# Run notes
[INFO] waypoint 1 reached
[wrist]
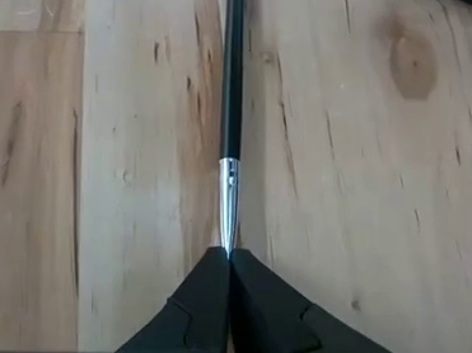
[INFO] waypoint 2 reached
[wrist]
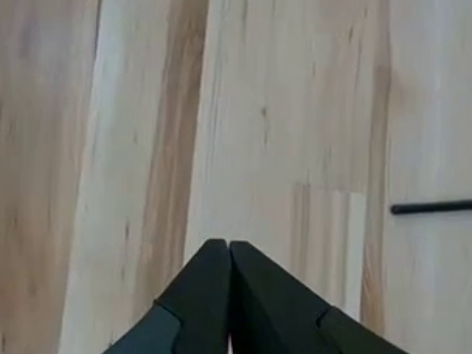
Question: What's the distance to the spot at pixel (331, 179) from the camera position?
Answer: 232 mm

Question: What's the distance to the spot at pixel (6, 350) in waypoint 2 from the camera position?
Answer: 165 mm

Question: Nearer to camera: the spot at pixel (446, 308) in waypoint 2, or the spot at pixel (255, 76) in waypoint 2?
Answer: the spot at pixel (255, 76) in waypoint 2

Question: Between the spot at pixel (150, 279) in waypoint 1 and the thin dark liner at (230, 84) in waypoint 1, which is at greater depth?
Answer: the thin dark liner at (230, 84) in waypoint 1

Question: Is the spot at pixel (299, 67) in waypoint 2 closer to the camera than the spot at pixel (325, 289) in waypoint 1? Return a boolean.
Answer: false

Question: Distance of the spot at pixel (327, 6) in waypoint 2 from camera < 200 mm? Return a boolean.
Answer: false

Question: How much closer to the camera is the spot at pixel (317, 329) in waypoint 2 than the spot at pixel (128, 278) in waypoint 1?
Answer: 36 mm

